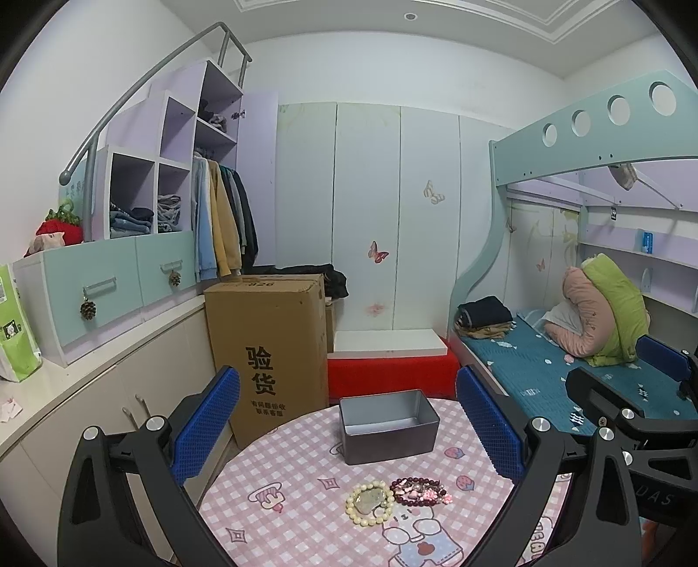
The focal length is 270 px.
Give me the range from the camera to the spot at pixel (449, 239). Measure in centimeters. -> Depth: 162.1 centimeters.
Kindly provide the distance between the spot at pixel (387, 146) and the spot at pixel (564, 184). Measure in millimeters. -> The distance is about 1126 millimeters.
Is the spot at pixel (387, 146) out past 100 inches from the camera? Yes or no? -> no
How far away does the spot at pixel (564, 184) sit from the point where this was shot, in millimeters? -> The depth is 1119 millimeters.
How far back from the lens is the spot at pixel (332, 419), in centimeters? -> Maybe 46.4 centimeters.
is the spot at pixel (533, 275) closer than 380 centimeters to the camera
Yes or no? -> yes
